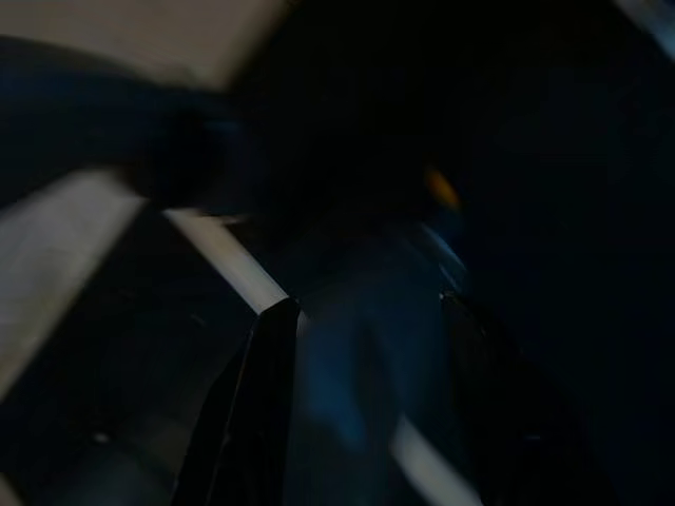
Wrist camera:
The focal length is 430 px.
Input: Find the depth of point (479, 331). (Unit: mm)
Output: The range from the camera to point (479, 331) is 90 mm.
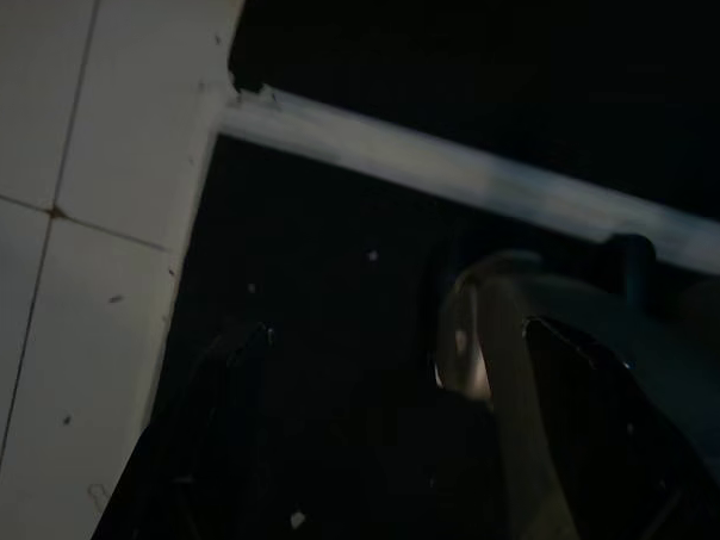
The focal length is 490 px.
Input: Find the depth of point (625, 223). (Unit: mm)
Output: The range from the camera to point (625, 223) is 559 mm.
